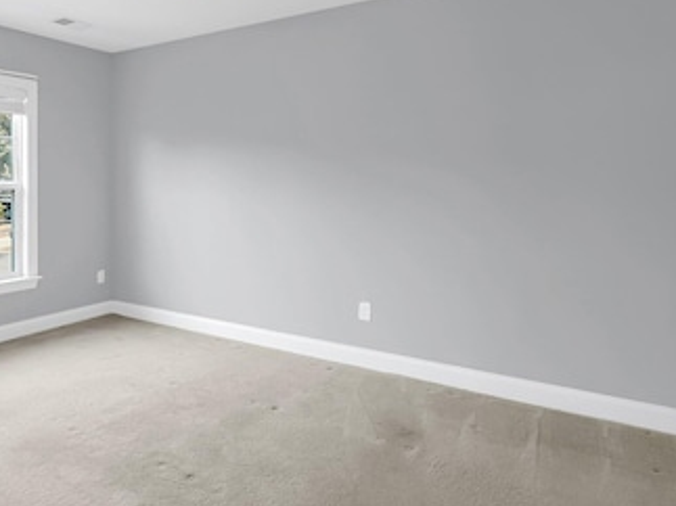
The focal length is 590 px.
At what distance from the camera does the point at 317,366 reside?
14.1 feet

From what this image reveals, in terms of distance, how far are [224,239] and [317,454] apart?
7.27ft

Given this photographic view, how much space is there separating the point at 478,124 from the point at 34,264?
3530mm

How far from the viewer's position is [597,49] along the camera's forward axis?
3.51 m

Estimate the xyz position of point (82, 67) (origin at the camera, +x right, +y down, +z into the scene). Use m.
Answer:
(-2.28, -1.66, 4.77)

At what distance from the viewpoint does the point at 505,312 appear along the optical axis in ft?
12.8

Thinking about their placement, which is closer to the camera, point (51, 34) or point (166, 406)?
point (166, 406)

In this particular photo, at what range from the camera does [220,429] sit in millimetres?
3172

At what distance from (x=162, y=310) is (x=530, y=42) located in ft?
11.5

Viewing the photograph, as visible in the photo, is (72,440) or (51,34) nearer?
(72,440)

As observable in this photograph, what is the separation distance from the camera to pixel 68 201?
15.7 feet

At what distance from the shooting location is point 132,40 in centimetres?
466

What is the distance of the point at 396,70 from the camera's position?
13.2ft

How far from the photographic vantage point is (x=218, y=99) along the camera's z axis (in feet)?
15.3

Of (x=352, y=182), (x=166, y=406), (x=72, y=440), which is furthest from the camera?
(x=352, y=182)

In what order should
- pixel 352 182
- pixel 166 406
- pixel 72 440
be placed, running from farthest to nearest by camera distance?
1. pixel 352 182
2. pixel 166 406
3. pixel 72 440

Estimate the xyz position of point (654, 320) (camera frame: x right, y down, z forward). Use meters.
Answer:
(1.59, 0.32, 3.58)

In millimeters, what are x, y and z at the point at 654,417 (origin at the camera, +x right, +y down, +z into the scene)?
(1575, 821, 3630)

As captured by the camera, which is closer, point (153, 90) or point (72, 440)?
point (72, 440)

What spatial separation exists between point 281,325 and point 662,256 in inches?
95.7

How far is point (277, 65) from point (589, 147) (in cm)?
216

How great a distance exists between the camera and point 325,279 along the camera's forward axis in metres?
4.42

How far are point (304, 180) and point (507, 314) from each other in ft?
5.29
